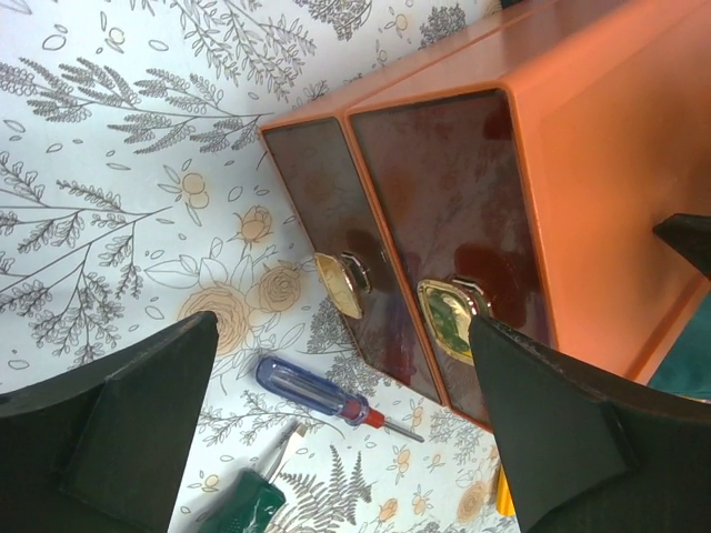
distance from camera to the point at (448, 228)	0.154 metres
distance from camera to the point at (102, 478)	0.081 metres
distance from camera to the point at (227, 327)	0.232 metres
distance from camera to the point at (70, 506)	0.073 metres
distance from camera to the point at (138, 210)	0.196 metres
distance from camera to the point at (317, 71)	0.237 metres
